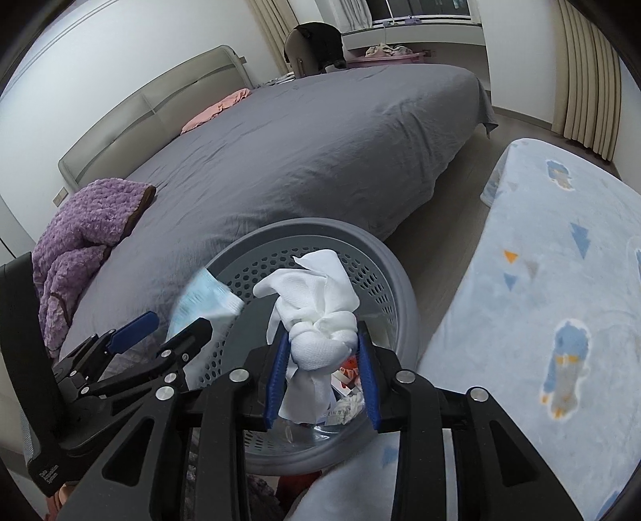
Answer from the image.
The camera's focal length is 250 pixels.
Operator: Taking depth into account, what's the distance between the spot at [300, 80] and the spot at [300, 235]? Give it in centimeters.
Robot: 153.5
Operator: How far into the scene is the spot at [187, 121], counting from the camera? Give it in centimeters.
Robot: 157.6
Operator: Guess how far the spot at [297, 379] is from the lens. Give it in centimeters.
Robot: 10.4
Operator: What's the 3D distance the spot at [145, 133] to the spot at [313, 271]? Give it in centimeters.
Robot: 224.4
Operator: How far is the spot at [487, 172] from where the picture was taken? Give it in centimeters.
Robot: 91.5
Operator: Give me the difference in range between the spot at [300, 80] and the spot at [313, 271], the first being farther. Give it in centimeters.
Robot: 110.1
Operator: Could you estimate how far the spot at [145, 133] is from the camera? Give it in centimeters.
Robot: 138.7
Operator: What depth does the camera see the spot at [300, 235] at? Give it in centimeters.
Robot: 29.0
